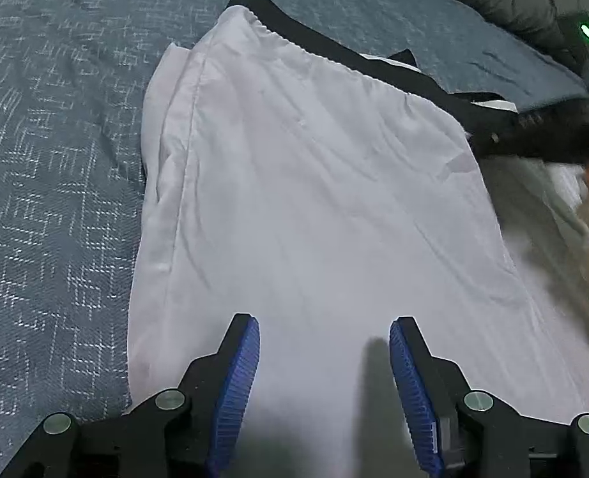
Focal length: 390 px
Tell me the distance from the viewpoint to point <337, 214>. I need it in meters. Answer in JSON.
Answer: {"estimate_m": 0.195}
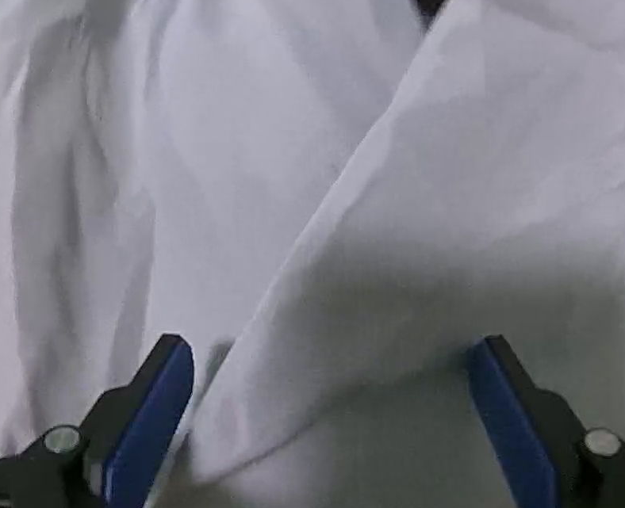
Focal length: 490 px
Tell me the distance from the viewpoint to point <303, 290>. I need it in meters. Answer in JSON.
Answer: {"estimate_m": 0.110}
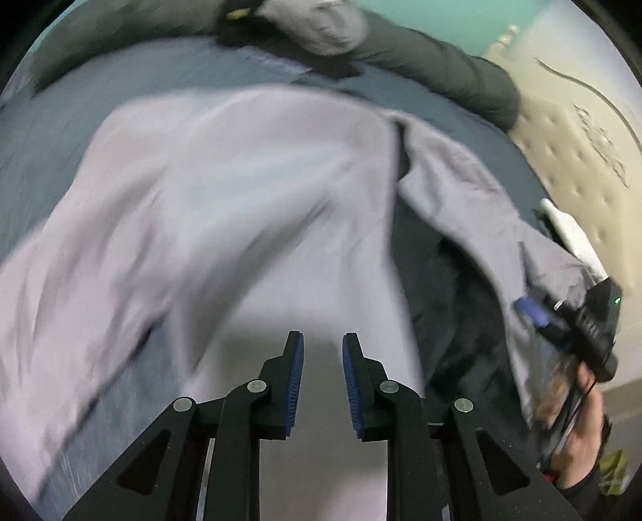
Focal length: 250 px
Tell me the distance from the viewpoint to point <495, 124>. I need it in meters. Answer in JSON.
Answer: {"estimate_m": 0.673}
